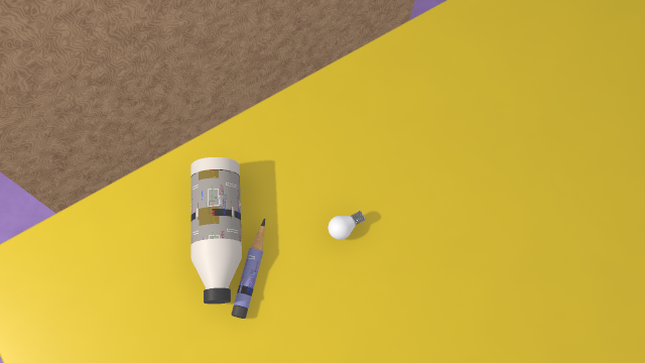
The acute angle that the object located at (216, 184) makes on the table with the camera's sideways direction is 86°.
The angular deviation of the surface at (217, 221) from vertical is 80°.
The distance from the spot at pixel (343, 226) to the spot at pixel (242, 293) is 138 millimeters.
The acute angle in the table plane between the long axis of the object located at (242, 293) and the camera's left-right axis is 77°.
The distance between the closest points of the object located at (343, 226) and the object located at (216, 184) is 102 millimeters.
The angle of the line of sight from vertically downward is 19°.
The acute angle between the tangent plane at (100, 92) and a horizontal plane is 90°.
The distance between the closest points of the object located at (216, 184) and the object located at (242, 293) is 7 millimeters.
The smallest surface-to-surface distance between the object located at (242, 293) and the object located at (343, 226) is 75 millimeters.
